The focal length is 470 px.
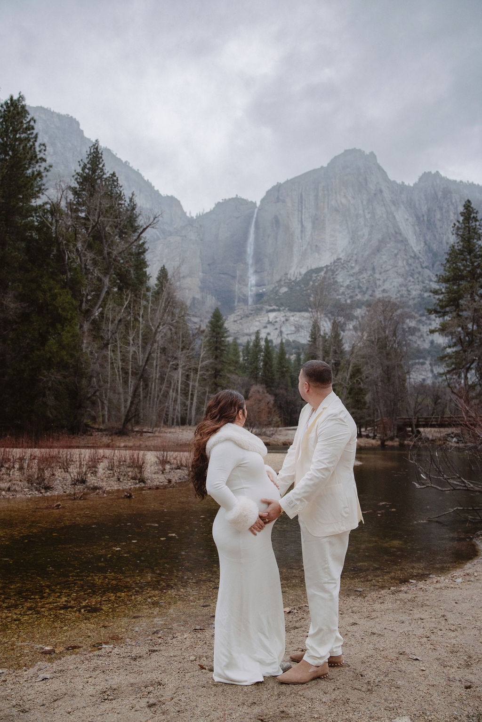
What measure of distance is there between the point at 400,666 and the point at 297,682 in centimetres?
79

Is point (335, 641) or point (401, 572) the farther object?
point (401, 572)

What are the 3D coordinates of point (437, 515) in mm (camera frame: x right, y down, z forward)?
(4396, 3454, 10438)

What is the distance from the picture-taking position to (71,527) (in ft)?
26.0

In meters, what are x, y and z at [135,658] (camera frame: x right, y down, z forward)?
(-0.76, 2.14, 3.36)

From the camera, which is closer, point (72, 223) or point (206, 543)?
point (206, 543)

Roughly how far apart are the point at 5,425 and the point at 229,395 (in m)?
19.5

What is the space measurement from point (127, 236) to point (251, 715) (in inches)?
1260

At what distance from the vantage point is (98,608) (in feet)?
15.1

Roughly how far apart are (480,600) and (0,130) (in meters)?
23.9

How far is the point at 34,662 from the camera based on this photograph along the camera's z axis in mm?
3350

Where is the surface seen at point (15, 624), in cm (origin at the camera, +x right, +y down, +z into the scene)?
(-200, 234, 415)

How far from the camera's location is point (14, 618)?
428 cm

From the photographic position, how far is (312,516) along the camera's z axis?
9.51ft

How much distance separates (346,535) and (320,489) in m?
0.36

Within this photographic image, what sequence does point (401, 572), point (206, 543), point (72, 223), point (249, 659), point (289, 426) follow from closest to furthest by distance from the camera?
point (249, 659)
point (401, 572)
point (206, 543)
point (72, 223)
point (289, 426)

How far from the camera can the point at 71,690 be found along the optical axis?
282cm

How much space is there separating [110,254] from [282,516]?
71.7ft

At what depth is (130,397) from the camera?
26.6 m

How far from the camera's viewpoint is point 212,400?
10.5ft

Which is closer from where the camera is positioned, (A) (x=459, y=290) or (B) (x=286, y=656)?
(B) (x=286, y=656)

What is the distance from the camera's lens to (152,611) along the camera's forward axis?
4582mm

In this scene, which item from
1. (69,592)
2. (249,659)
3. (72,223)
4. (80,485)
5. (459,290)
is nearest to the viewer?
(249,659)
